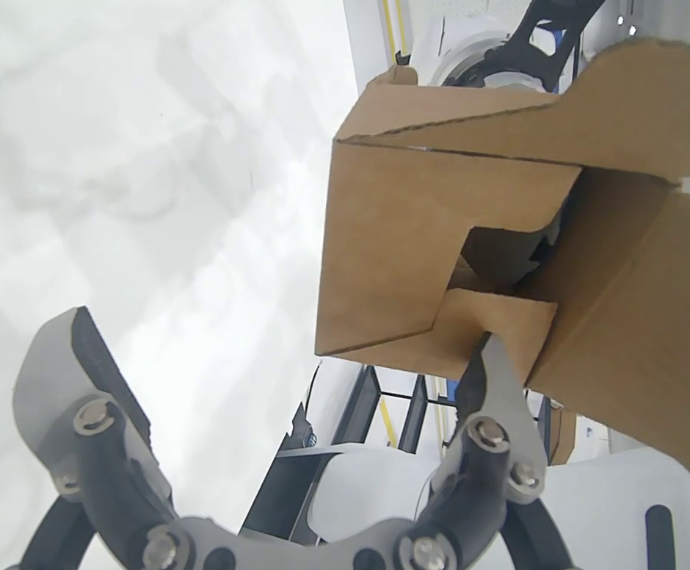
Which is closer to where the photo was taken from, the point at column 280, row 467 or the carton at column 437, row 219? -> carton at column 437, row 219
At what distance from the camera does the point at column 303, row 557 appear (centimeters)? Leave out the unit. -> 5.3
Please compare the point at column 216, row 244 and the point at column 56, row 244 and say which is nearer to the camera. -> point at column 56, row 244
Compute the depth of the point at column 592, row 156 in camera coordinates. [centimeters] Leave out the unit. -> 8.5
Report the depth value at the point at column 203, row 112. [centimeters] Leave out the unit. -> 29.8
